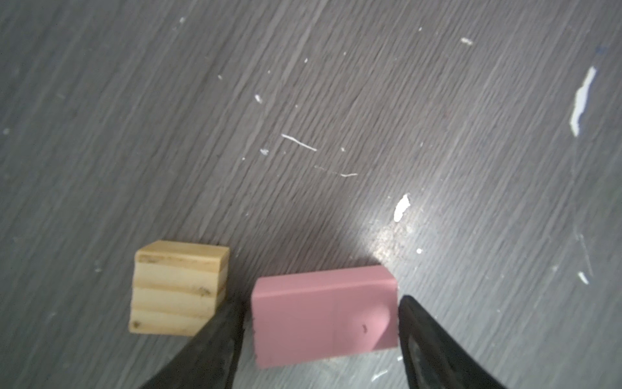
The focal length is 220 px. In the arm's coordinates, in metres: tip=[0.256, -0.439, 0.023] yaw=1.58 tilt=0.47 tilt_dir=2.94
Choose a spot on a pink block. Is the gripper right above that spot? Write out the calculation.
Pink block: pixel (322, 319)
Spot straight below the gripper: (315, 312)
Offset right in the picture ≈ 0.002 m
Offset up in the picture ≈ 0.002 m
Picture right, in the arm's axes = (cos(yaw), sin(yaw)) = (cos(1.58), sin(1.58)) = (-0.009, 1.000)
Picture up, in the arm's axes = (-sin(yaw), cos(yaw)) = (-1.000, -0.009)
Move = offset right * picture right + offset up * picture up = 0.002 * (-0.009, 1.000) + 0.002 * (-1.000, -0.009) = (-0.002, 0.002) m
Target = tip + move = (0.256, -0.439) + (-0.002, 0.002) = (0.254, -0.437) m
Length of the move = sqrt((-0.002)^2 + 0.002^2) = 0.003 m
Lined up (within 0.02 m)? 0.003 < 0.02, so yes
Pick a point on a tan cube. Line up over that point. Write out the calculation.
Tan cube: pixel (178, 289)
Spot straight below the gripper: (315, 312)
Offset right in the picture ≈ -0.052 m
Offset up in the picture ≈ 0.015 m
Picture right, in the arm's axes = (cos(yaw), sin(yaw)) = (cos(1.58), sin(1.58)) = (-0.009, 1.000)
Picture up, in the arm's axes = (-sin(yaw), cos(yaw)) = (-1.000, -0.009)
Move = offset right * picture right + offset up * picture up = -0.052 * (-0.009, 1.000) + 0.015 * (-1.000, -0.009) = (-0.015, -0.052) m
Target = tip + move = (0.256, -0.439) + (-0.015, -0.052) = (0.241, -0.491) m
Length of the move = sqrt((-0.015)^2 + (-0.052)^2) = 0.054 m
Lined up before the move (within 0.02 m)? 0.054 >= 0.02, so no
